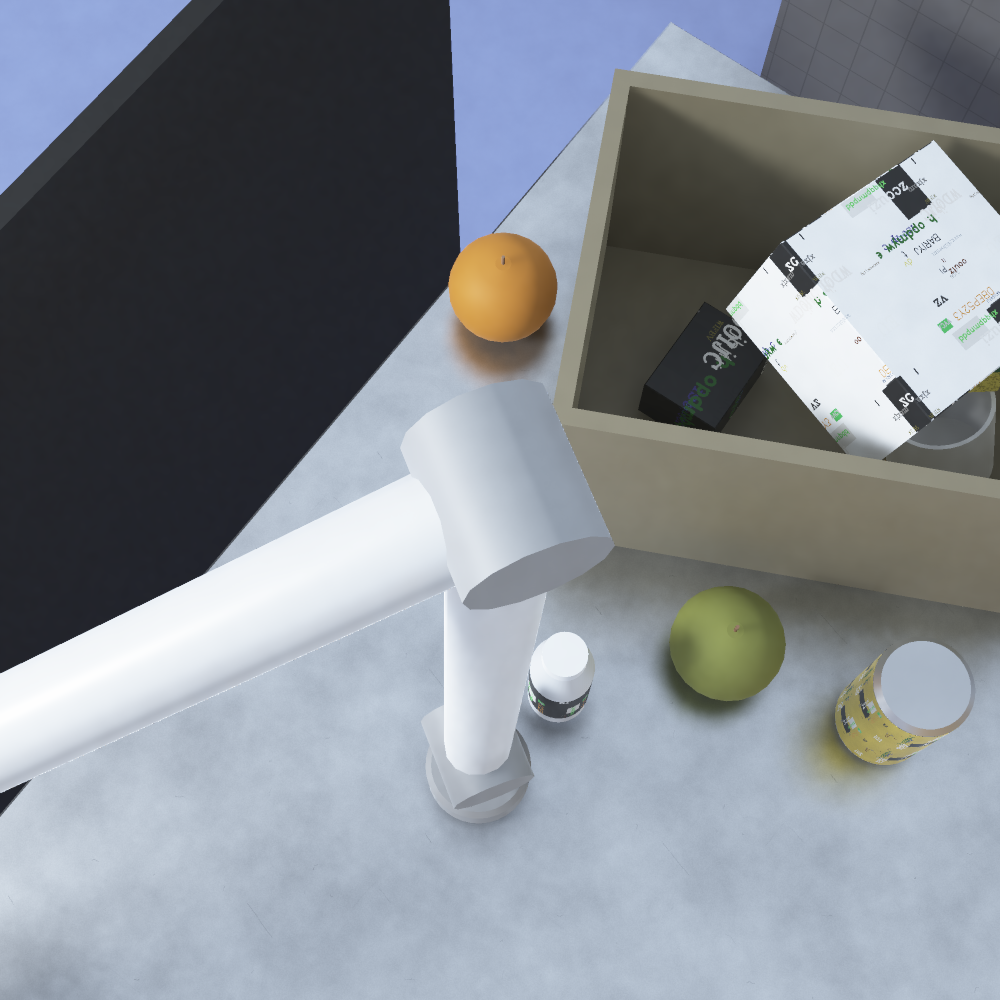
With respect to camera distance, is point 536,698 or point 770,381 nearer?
point 536,698

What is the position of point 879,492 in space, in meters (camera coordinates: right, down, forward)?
(0.235, -0.005, 0.917)

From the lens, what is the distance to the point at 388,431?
3.743 feet

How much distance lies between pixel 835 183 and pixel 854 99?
660 mm

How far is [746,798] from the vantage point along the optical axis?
3.445 feet

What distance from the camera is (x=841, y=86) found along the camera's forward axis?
1.648 metres

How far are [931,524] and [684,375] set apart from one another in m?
0.231

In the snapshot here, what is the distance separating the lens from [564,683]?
3.193ft

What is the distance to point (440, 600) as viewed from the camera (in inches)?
43.18

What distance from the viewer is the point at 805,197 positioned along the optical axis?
3.523 ft

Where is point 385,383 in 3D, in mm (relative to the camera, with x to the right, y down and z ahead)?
(-89, -91, 1154)

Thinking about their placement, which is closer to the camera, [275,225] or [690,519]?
[690,519]

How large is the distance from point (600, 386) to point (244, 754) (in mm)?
387

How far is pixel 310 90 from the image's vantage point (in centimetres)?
135.3

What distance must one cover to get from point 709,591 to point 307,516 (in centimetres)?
30.7

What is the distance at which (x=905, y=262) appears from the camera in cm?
92.5

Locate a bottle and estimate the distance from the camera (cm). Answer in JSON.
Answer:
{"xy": [560, 677], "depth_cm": 95.8}

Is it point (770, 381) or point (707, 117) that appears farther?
point (770, 381)
